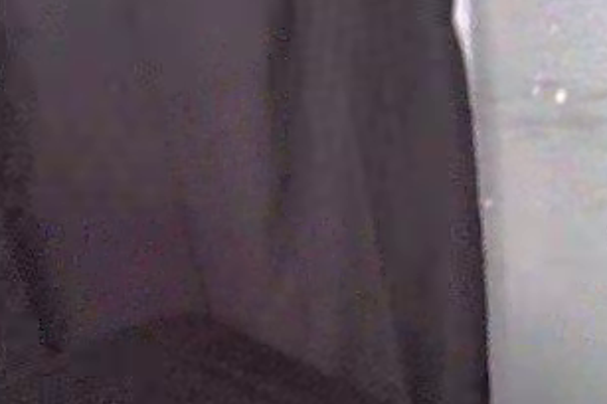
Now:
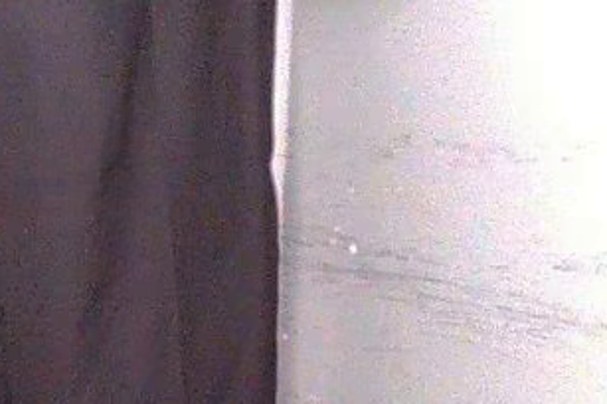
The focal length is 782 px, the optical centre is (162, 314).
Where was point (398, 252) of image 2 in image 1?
out of view
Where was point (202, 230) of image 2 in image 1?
[384, 102]
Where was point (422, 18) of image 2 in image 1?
out of view
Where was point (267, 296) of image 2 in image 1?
[465, 162]
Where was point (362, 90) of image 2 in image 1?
out of view
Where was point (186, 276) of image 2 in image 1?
[373, 154]
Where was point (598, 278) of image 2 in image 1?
out of view
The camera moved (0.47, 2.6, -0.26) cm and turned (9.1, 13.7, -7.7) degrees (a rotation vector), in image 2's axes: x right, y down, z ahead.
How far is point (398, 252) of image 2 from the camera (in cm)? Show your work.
In image 1: out of view, so can't triangulate
Depth by eye ≈ 79.0 cm
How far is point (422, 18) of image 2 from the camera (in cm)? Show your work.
In image 1: out of view, so can't triangulate
Depth by eye ≈ 73.1 cm
